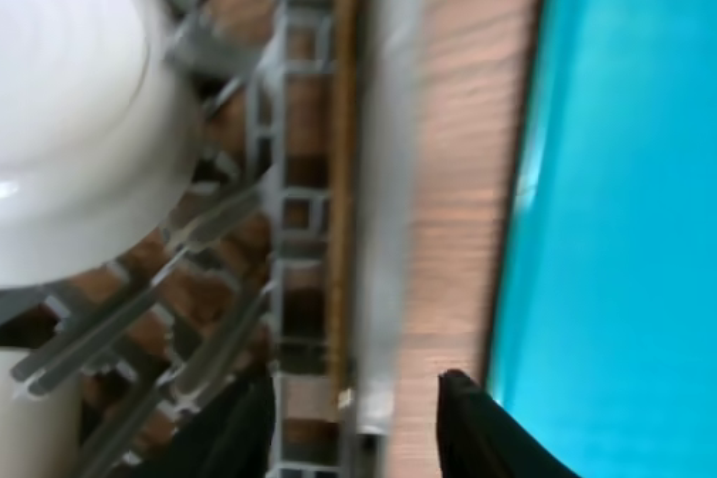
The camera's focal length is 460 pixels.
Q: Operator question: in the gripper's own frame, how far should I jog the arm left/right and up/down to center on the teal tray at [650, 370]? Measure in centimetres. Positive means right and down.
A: 15.2, 9.9
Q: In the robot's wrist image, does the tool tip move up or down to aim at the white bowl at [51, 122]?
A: up
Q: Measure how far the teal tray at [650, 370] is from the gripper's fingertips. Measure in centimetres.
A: 21.1
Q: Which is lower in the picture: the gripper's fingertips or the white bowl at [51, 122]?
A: The gripper's fingertips.
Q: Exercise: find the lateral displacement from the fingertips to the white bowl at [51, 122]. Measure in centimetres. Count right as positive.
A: -7.8
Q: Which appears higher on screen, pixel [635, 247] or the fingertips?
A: Pixel [635, 247].
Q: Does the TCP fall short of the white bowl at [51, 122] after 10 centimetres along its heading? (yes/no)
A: No.
